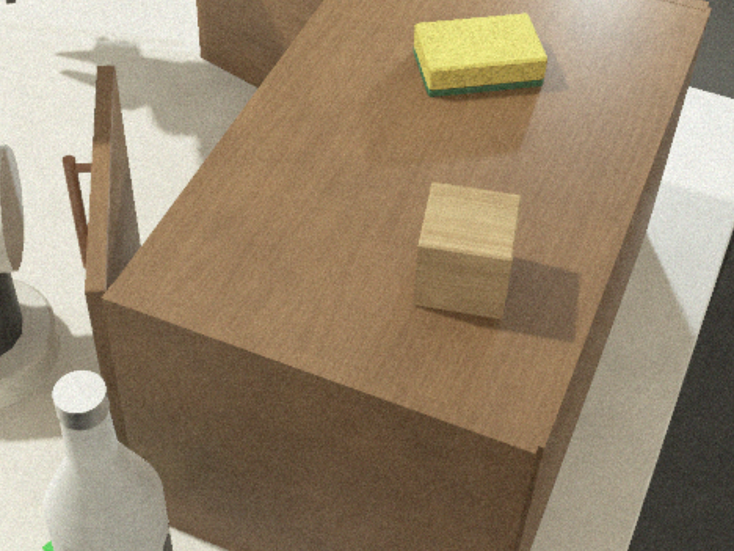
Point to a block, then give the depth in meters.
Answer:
[466,250], 0.752 meters

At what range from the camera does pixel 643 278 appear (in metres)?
1.18

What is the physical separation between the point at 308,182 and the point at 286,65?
0.13 metres

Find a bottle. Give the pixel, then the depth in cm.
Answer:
[109,521], 75.1 cm

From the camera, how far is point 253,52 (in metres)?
1.31

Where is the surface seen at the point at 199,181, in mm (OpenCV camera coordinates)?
(-117, -66, 866)

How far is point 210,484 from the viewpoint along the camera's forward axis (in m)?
0.91

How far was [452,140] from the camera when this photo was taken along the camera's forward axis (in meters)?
0.90

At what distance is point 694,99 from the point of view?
1.36 metres

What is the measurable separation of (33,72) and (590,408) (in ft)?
2.33

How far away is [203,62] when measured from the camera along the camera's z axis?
1.37 metres

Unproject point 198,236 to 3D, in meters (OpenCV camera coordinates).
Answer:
(-0.114, -0.026, 0.831)

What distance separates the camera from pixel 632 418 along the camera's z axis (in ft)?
3.51

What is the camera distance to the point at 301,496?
867mm

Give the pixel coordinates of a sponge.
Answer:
(479, 55)
